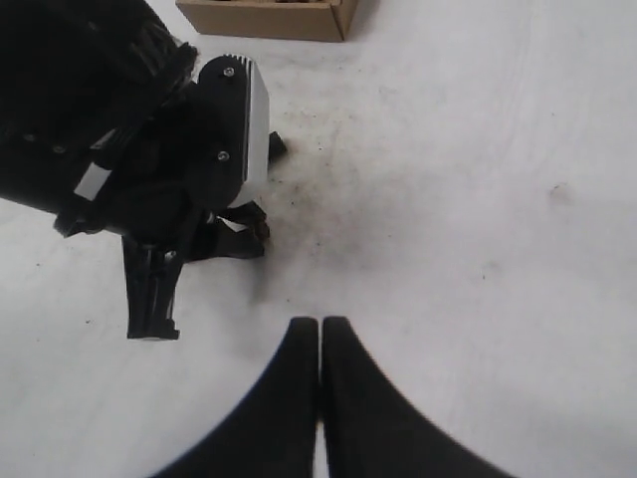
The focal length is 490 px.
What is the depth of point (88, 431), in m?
0.336
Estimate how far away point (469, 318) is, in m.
0.300
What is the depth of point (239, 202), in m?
0.210
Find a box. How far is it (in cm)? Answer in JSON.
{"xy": [270, 15], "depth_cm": 40.8}
